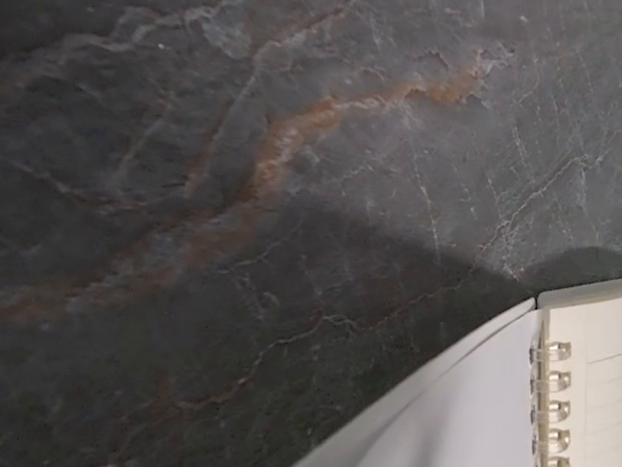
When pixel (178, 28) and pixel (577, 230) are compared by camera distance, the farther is pixel (577, 230).
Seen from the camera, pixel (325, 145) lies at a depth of 147 millimeters.
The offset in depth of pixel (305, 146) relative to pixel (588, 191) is -62 millimeters.
